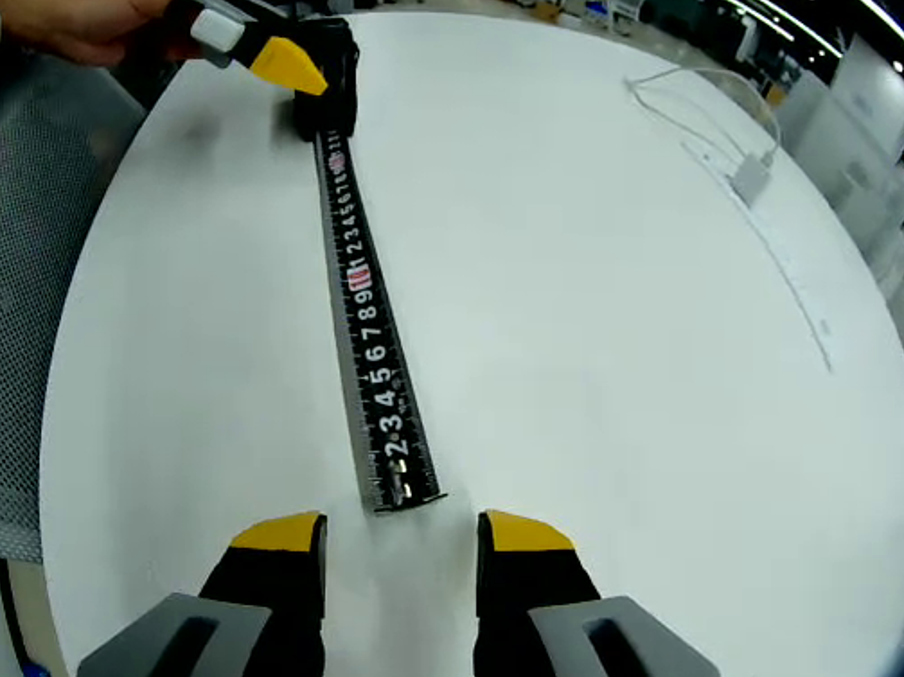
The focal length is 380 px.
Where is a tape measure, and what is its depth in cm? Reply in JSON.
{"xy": [394, 462], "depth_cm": 13.0}
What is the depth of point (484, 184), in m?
0.23
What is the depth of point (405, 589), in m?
0.12
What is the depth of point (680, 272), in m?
0.21
